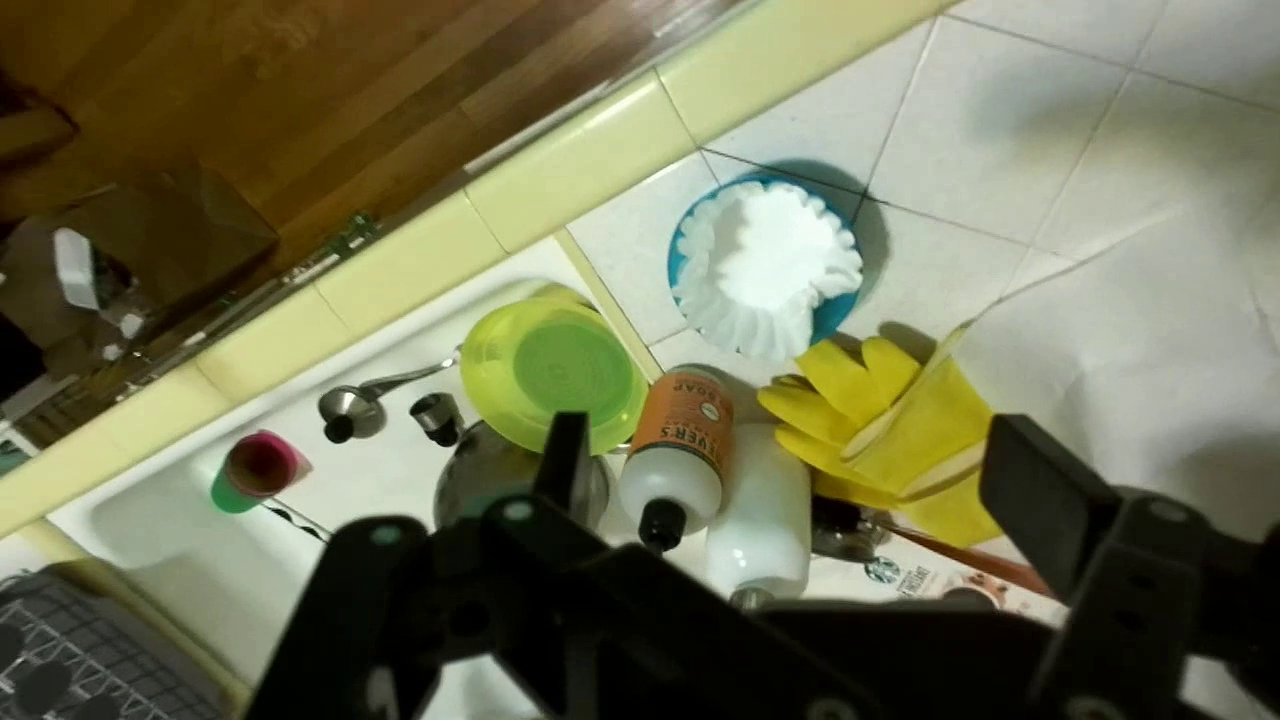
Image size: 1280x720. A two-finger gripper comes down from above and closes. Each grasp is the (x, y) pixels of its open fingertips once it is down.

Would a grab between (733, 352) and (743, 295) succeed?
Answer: Yes

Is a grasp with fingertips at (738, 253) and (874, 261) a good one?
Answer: Yes

